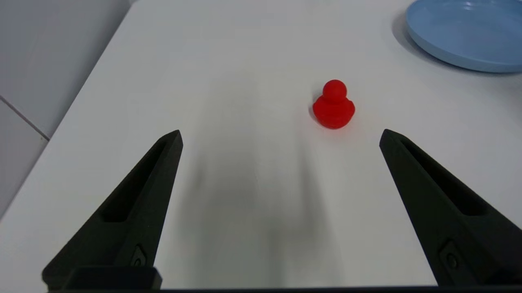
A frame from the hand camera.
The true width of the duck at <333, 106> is 4.2 centimeters.
